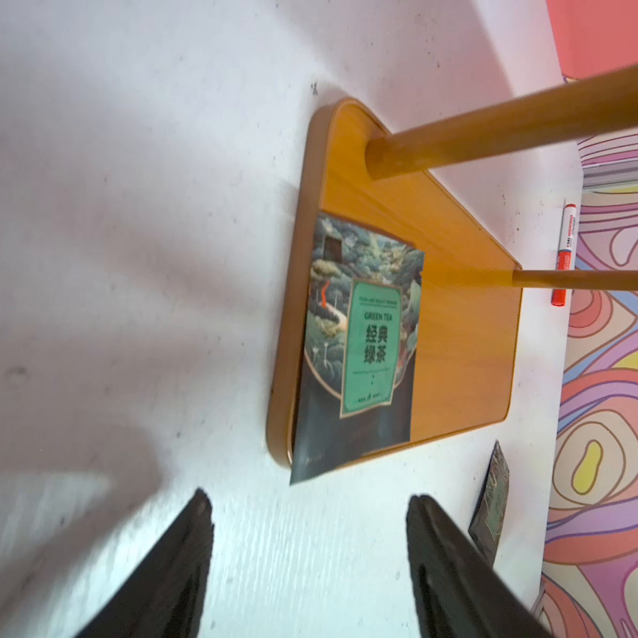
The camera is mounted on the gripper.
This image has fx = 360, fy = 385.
left/right shift for the green tea bag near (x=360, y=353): right: 0.020 m
gripper line to the green tea bag, vertical (wrist cam): up: 0.010 m
